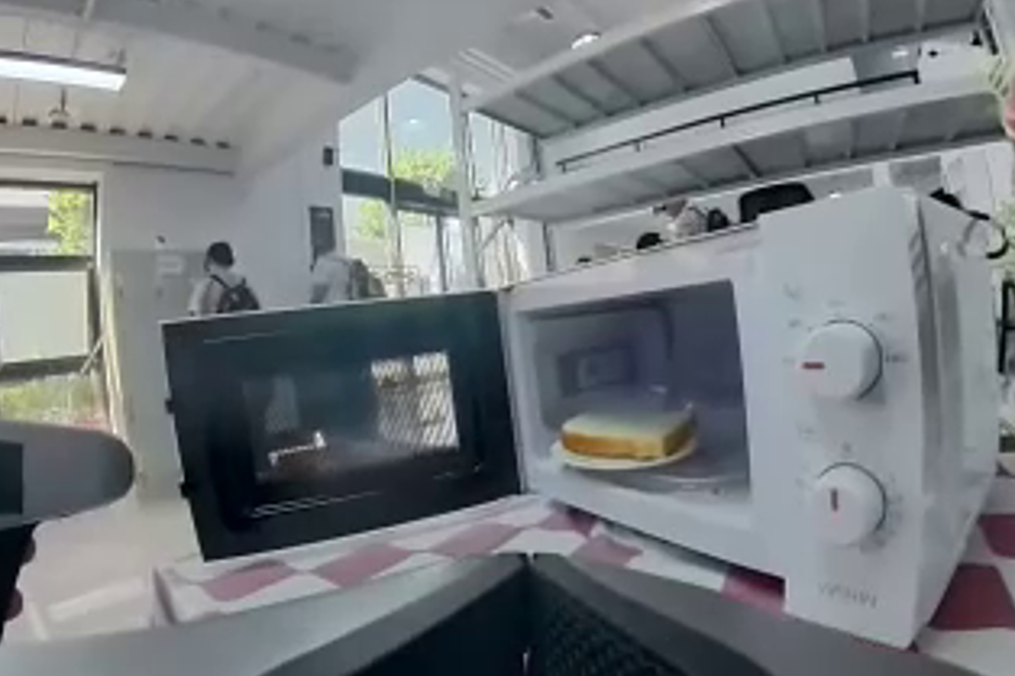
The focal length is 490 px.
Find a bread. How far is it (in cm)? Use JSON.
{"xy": [644, 438], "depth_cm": 45.4}
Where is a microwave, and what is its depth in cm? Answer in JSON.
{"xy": [822, 341], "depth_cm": 21.8}
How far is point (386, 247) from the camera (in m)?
5.581
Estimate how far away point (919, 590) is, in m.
0.189
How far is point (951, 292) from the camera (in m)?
0.211
